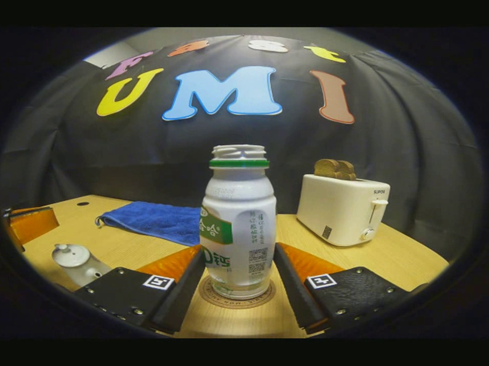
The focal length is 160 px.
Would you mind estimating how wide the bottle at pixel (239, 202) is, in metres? 0.054 metres
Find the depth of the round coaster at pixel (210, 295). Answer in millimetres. 133 millimetres
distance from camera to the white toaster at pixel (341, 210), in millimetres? 217 millimetres
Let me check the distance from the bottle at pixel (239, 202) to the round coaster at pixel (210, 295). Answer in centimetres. 13.0 centimetres
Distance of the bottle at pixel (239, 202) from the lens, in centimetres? 9.5 centimetres
